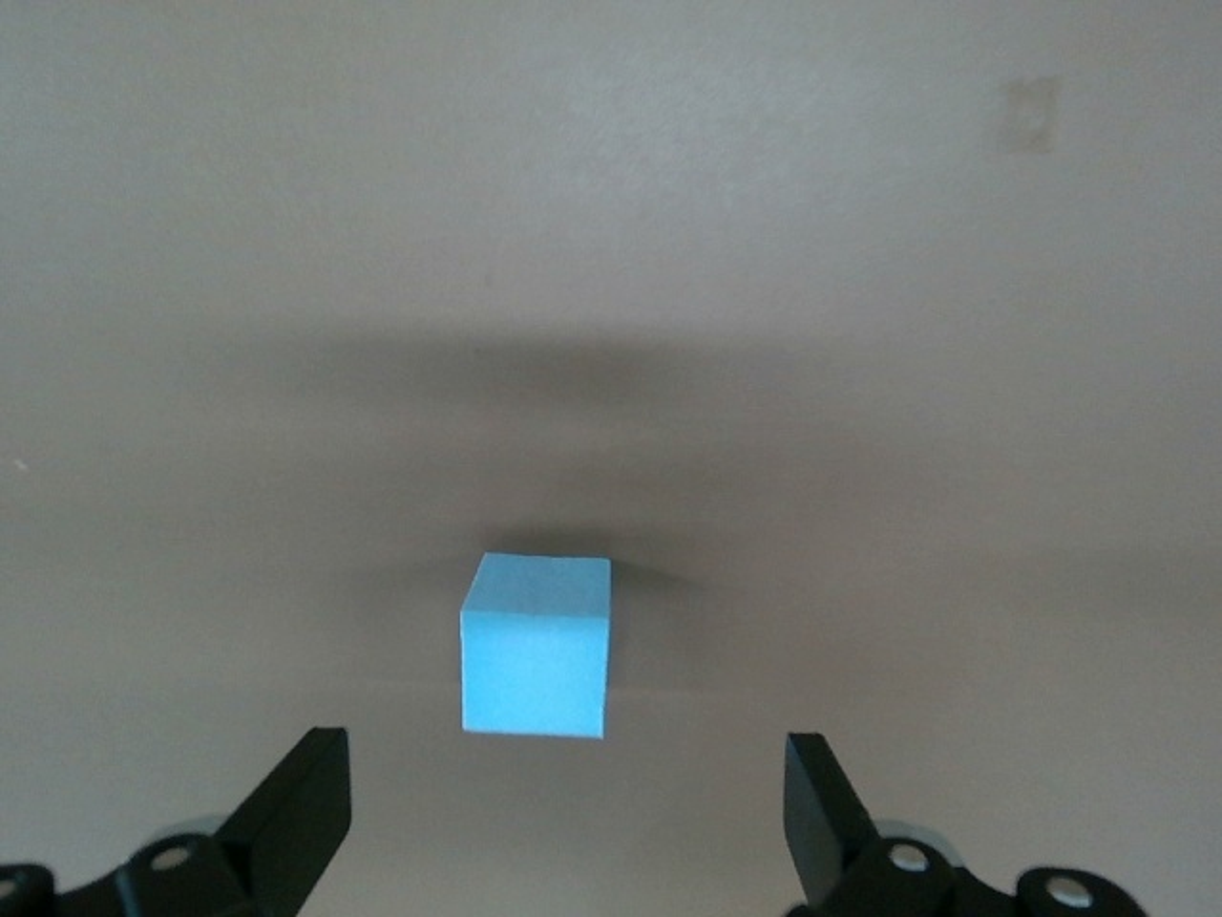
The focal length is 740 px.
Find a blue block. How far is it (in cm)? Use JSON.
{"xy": [539, 646], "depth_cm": 29.9}
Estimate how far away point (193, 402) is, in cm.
33.1
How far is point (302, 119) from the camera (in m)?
0.293
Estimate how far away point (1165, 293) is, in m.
0.313
